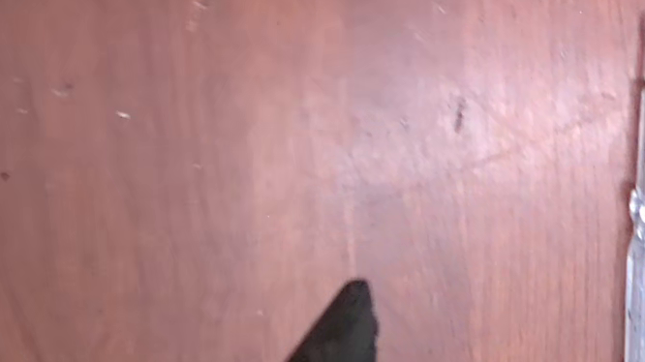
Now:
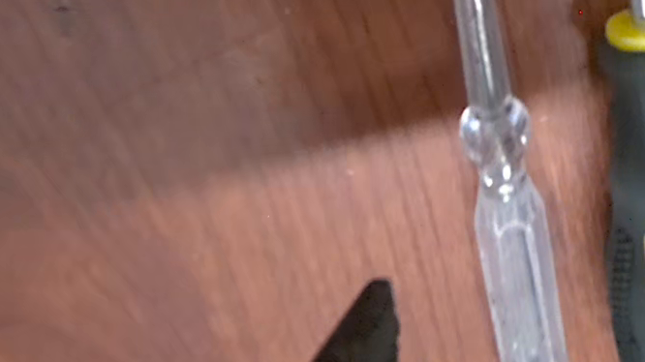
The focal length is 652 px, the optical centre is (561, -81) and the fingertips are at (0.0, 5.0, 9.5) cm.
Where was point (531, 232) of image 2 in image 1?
out of view
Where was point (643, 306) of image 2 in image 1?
out of view
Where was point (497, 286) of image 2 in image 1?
[633, 303]
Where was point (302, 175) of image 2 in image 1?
[541, 225]
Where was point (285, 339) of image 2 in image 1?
[505, 332]
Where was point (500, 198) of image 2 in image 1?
[644, 245]
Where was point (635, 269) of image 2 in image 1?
out of view
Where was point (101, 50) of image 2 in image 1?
[469, 140]
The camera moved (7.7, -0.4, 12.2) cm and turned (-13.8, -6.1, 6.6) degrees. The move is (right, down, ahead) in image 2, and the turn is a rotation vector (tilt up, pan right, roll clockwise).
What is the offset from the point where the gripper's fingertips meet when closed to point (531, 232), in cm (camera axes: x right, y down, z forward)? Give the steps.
Match in image 1: out of view, so can't triangulate
Estimated depth ≈ 13.0 cm
Right of the camera ≈ -0.6 cm
Down from the camera ≈ 5.9 cm
Offset = (right, down, depth) − fingertips = (-0.6, 5.9, 13.0) − (0.0, 5.0, 9.5) = (-0.6, 0.9, 3.5) cm
Is that point where the fingertips would close? no
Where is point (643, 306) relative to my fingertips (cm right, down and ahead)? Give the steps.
Match in image 1: out of view, so can't triangulate
Estimated depth ≈ 12.6 cm
Right of the camera ≈ 1.6 cm
Down from the camera ≈ 7.0 cm
Offset = (right, down, depth) − fingertips = (1.6, 7.0, 12.6) − (0.0, 5.0, 9.5) = (1.6, 2.0, 3.1) cm
Is that point where the fingertips would close? no
